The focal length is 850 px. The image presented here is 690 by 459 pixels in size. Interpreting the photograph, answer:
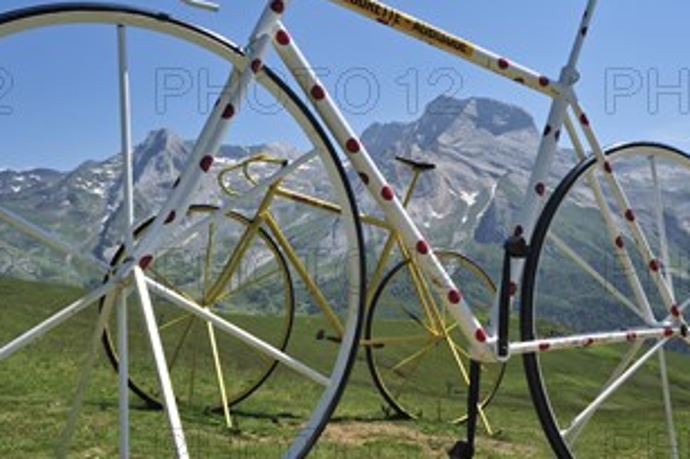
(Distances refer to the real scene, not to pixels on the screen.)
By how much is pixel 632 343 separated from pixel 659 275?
54 centimetres

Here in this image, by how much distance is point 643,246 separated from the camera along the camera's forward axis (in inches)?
240

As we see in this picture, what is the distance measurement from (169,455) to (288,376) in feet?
24.0

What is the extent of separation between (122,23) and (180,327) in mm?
6888

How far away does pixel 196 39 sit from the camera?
162 inches

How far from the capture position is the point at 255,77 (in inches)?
165

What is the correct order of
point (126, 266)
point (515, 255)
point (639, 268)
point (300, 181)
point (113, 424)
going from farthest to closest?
point (300, 181)
point (113, 424)
point (639, 268)
point (515, 255)
point (126, 266)

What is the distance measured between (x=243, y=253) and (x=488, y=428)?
3.82m

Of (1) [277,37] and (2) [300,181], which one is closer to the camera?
(1) [277,37]

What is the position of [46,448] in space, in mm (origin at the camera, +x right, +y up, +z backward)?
(-2246, -1635, -6701)

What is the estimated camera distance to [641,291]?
5942mm

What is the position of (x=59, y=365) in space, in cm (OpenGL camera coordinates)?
(-366, -172, -1132)

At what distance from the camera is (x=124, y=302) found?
3.83m

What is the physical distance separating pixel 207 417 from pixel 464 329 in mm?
4633

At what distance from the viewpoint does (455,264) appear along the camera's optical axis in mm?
10815

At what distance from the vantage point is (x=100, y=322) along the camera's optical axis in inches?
157

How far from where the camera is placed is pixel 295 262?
29.9ft

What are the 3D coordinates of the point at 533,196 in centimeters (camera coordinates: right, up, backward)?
(126, 22, -566)

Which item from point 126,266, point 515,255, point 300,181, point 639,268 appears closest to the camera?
point 126,266

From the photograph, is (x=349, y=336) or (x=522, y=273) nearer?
(x=349, y=336)

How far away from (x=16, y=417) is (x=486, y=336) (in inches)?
187

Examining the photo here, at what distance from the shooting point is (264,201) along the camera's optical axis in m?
8.73

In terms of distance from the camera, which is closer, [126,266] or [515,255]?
[126,266]
